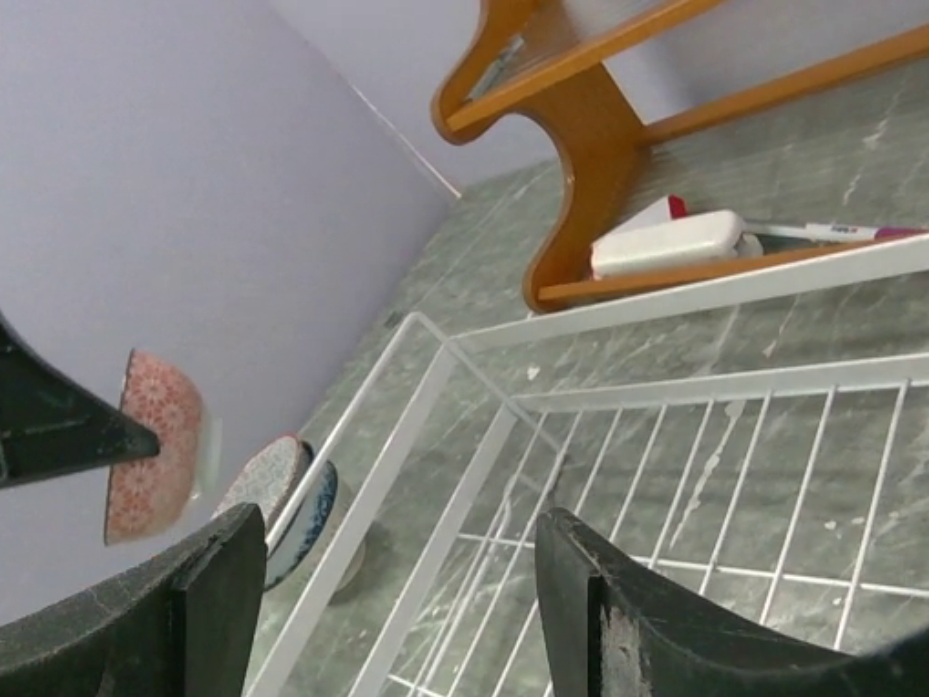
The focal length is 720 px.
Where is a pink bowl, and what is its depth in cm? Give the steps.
Location: (148, 491)
Opposite edges: (145, 537), (170, 365)
Span in pixels = √((170 − 145)² + (537 − 365)²) = 174 px
True span ≈ 9.7 cm
Depth = focal length × true span / span in pixels = 720 × 9.7 / 174 = 40.1 cm
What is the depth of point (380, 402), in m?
0.679
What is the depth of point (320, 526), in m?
0.485
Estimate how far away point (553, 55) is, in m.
0.423
